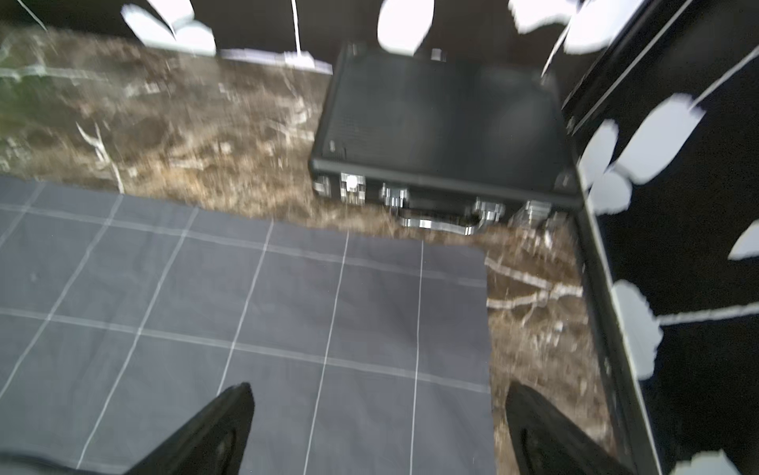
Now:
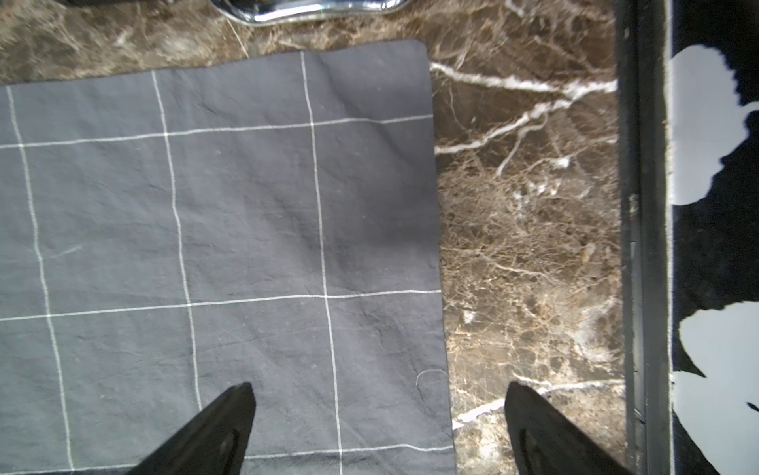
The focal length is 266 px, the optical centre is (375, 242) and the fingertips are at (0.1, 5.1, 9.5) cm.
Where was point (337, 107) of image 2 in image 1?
[435, 267]
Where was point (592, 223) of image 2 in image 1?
[582, 369]
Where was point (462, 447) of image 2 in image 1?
out of view
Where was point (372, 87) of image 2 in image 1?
[454, 263]
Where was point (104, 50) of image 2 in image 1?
[324, 218]
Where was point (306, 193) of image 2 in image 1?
[411, 308]
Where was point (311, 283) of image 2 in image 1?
[406, 364]
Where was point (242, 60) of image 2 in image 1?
[390, 238]
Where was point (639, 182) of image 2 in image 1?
[607, 351]
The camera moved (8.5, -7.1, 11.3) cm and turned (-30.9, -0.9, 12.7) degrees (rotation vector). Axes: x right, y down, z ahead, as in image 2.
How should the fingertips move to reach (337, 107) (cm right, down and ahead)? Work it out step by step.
Same point in image 1: (435, 267)
Lens distortion: small
Without the rotation = (435, 267) rotated by (30.9, 0.9, -12.7) degrees = (434, 99)
Shift in x = 434 − 337 = 97 px
Pixels from centre = 434 − 375 = 59 px
Depth = (focal length × move right − pixels from centre × move ahead) ÷ shift = (266 × 8.5 − 59 × 11.3) ÷ 97 = (2261 − 666.7) ÷ 97 = 1594.3 ÷ 97 = 16.4 cm
Right of the camera ≈ -2.4 cm
Down from the camera ≈ -7.8 cm
Offset = (right, down, depth) − fingertips = (-2.4, -7.8, 16.4) − (0.1, 5.1, 9.5) = (-2.5, -12.9, 6.9) cm
Between the fingers? no
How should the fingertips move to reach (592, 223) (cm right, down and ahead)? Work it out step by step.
Same point in image 1: (582, 369)
Lens distortion: small, but non-square pixels can throw off triangulation
Depth ≈ 16.9 cm
Right of the camera = (x − centre x) × depth ÷ focal length = (592 − 375) × 16.9 ÷ 266 = 13.8 cm
Down from the camera = (y − centre y) × depth ÷ focal length = (223 − 242) × 16.9 ÷ 266 = -1.2 cm
Offset = (right, down, depth) − fingertips = (13.8, -1.2, 16.9) − (0.1, 5.1, 9.5) = (13.7, -6.3, 7.4) cm
Between the fingers? no
